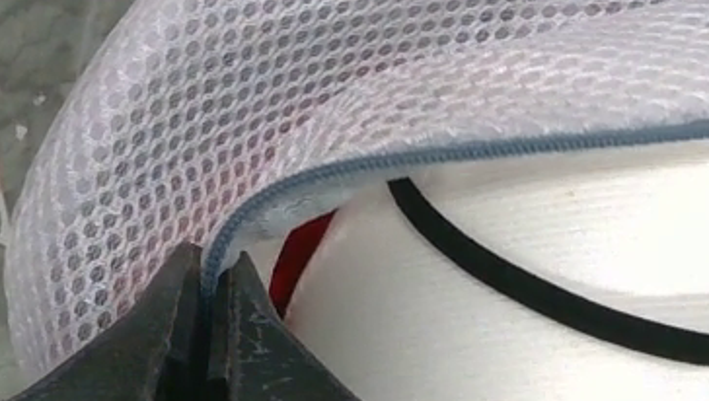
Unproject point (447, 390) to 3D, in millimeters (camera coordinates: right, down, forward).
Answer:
(14, 30, 138)

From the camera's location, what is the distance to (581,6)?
156 mm

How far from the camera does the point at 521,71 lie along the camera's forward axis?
14.2cm

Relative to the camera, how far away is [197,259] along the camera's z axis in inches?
5.12

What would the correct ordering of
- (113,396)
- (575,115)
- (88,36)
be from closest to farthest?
(113,396) → (575,115) → (88,36)

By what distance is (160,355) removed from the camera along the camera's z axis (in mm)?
91

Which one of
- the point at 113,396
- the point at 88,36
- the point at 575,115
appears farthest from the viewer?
the point at 88,36

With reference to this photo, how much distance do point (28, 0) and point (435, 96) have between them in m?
0.11

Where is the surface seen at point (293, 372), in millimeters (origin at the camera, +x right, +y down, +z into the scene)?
(-7, 18, 89)

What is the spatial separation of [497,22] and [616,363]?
0.06 metres

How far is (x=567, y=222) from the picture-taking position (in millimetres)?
141

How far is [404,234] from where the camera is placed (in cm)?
14.4

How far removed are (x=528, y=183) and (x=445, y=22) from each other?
34 mm

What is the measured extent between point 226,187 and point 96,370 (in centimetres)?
6.5

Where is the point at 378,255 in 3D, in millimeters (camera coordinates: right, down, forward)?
(4, 9, 144)

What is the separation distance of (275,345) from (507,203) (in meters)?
0.06

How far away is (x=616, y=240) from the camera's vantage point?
140 millimetres

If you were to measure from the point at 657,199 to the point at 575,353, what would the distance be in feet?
0.09

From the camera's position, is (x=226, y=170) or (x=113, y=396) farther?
(x=226, y=170)

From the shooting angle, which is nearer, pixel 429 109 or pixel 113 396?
pixel 113 396

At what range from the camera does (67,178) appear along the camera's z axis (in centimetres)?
14.3

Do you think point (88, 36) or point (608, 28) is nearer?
point (608, 28)

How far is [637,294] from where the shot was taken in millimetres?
139
